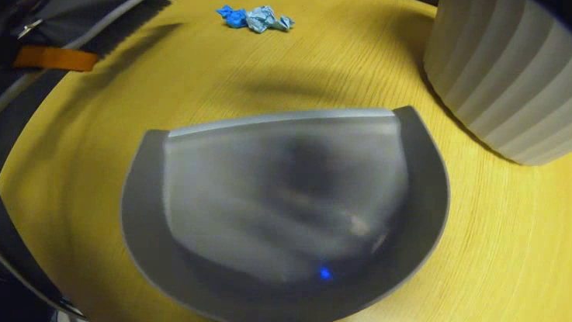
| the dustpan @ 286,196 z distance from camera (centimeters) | 16.4 |
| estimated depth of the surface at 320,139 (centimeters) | 17.9 |
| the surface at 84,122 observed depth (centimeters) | 24.2 |
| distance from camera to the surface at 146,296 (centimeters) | 13.9 |
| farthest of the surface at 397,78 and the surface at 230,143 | surface at 397,78 |
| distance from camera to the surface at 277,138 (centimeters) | 18.3 |
